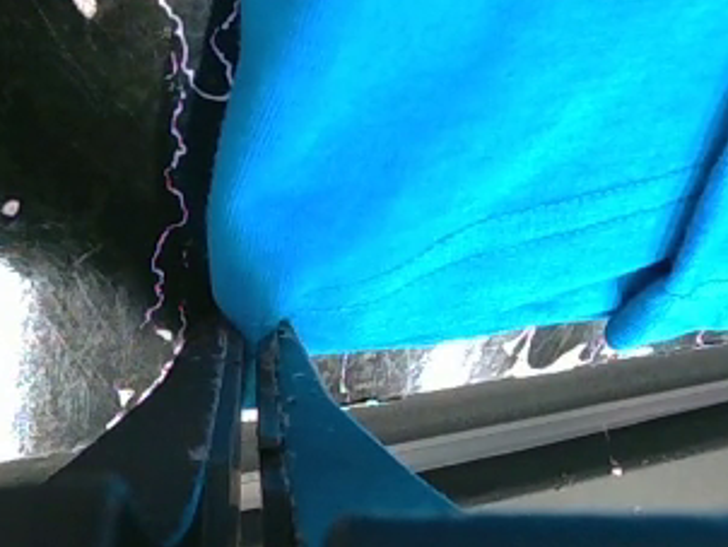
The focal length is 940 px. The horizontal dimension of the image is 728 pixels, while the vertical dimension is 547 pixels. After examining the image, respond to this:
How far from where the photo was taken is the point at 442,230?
14.7 centimetres

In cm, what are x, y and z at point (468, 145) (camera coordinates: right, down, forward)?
(1.5, -1.9, 13.8)

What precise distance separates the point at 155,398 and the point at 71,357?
0.127 feet

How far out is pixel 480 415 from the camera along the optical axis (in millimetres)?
214

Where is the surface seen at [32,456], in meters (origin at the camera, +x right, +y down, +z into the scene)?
(-0.054, 0.030, 0.149)

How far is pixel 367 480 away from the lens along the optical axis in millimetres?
85

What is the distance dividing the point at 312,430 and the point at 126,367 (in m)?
0.057

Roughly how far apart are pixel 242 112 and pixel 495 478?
0.471 feet

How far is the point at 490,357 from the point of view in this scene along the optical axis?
0.617ft

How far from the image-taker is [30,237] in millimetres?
121

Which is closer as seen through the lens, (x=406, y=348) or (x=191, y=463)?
(x=191, y=463)

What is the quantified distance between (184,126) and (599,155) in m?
0.070

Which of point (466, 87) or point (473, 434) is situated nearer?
point (466, 87)

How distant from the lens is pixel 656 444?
258mm

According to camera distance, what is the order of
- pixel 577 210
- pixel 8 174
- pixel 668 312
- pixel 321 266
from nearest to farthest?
pixel 8 174 < pixel 321 266 < pixel 577 210 < pixel 668 312

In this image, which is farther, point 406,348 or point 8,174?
point 406,348

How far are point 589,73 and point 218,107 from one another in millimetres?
56

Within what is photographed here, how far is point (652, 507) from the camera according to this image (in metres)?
0.275

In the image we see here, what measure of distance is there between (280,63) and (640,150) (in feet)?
0.238

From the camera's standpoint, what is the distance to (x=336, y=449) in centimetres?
9.3

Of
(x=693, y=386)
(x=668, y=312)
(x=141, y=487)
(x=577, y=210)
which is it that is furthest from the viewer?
(x=693, y=386)

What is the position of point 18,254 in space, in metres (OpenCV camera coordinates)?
(-0.046, -0.003, 0.122)

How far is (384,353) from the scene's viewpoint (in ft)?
0.561
